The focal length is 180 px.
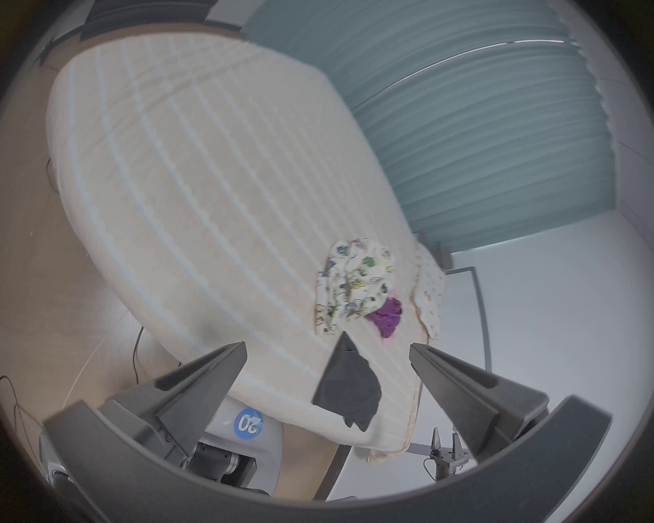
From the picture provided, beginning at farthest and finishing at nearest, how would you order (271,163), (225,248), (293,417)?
(271,163)
(293,417)
(225,248)

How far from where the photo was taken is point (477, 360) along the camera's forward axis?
0.792 m

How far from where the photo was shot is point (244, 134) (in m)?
0.348

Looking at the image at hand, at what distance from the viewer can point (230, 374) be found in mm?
73

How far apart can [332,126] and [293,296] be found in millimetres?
794

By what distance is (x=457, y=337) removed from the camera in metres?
0.990

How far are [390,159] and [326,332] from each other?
5.074ft

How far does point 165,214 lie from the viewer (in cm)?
21.6

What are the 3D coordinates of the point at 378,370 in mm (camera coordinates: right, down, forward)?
(201, 416, 593)

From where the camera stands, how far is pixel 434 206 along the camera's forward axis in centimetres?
147.8

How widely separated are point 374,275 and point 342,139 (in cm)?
69.0

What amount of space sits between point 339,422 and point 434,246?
1868 mm

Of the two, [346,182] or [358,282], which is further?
[346,182]

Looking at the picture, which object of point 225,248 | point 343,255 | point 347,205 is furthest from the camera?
point 347,205

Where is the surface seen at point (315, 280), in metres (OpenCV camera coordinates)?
(-0.026, 0.047, 0.446)

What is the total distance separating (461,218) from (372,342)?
156.8 cm

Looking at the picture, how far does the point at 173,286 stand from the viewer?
0.701 ft

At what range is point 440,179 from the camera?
1294 mm

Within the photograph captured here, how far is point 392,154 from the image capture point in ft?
4.387

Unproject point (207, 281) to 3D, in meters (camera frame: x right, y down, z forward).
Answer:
(-0.192, 0.032, 0.256)

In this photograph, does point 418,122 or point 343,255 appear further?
point 418,122

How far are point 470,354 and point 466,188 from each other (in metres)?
1.331

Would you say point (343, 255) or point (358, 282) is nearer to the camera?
point (358, 282)
